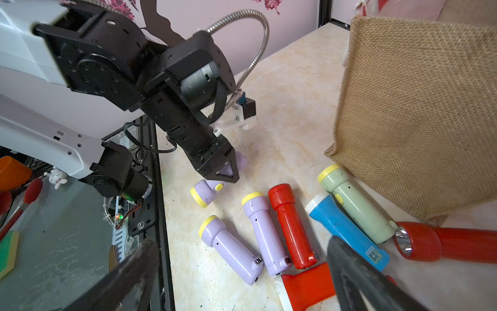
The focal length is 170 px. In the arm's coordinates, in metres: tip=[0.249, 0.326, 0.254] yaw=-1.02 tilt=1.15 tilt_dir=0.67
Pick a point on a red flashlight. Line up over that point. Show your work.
Red flashlight: pixel (291, 226)
Where the gripper would land: (279, 278)
Gap right in the picture ≈ 0.028 m
Gap up in the picture ≈ 0.065 m
Picture right, in the arm's axes = (cos(yaw), sin(yaw)) = (cos(-1.02), sin(-1.02)) = (0.523, -0.852)
Picture up, in the arm's axes = (-sin(yaw), cos(yaw)) = (0.852, 0.523)
Move = gap right · picture right + gap up · picture up = 0.028 · (0.523, -0.852) + 0.065 · (0.852, 0.523) = (0.070, 0.010) m
Goal = tip + move = (0.249, 0.326) + (0.070, 0.010) = (0.319, 0.336) m
Length of the move = √(0.070² + 0.010²) = 0.071 m
Lined up already (within 0.02 m)? 0.071 ≥ 0.02, so no
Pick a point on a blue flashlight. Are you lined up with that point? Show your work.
Blue flashlight: pixel (347, 231)
Where the gripper would land: (279, 278)
Gap right in the picture ≈ 0.107 m
Gap up in the picture ≈ 0.053 m
Picture right, in the arm's axes = (cos(yaw), sin(yaw)) = (cos(-1.02), sin(-1.02)) = (0.523, -0.852)
Picture up, in the arm's axes = (-sin(yaw), cos(yaw)) = (0.852, 0.523)
Move = gap right · picture right + gap up · picture up = 0.107 · (0.523, -0.852) + 0.053 · (0.852, 0.523) = (0.101, -0.063) m
Goal = tip + move = (0.249, 0.326) + (0.101, -0.063) = (0.350, 0.263) m
Length of the move = √(0.101² + (-0.063)²) = 0.119 m
Lined up (within 0.02 m)? 0.119 ≥ 0.02, so no
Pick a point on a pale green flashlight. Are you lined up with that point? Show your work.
Pale green flashlight: pixel (357, 207)
Where the gripper would land: (279, 278)
Gap right in the picture ≈ 0.131 m
Gap up in the picture ≈ 0.084 m
Picture right, in the arm's axes = (cos(yaw), sin(yaw)) = (cos(-1.02), sin(-1.02)) = (0.523, -0.852)
Picture up, in the arm's axes = (-sin(yaw), cos(yaw)) = (0.852, 0.523)
Move = gap right · picture right + gap up · picture up = 0.131 · (0.523, -0.852) + 0.084 · (0.852, 0.523) = (0.140, -0.068) m
Goal = tip + move = (0.249, 0.326) + (0.140, -0.068) = (0.389, 0.258) m
Length of the move = √(0.140² + (-0.068)²) = 0.156 m
Lined up (within 0.02 m)? 0.156 ≥ 0.02, so no
